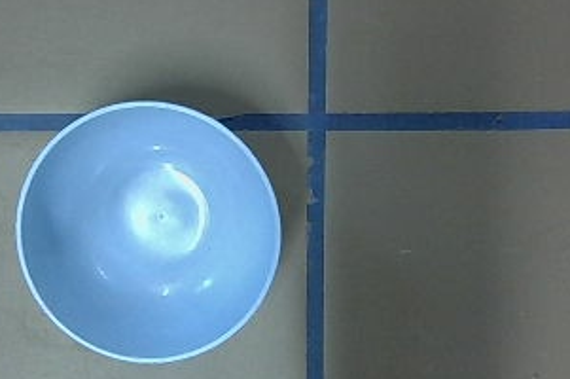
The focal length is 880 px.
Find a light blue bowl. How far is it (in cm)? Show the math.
Pixel: (150, 226)
Opposite edges: (17, 233), (279, 233)
Size in the image = 279 - 17 = 262 px
True size: about 13.7 cm
Distance from the camera = focal length * true size / size in the image = 880 * 13.7 / 262 = 46.0 cm
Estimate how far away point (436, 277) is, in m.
0.505
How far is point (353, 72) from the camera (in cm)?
49.4
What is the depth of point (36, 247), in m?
0.468
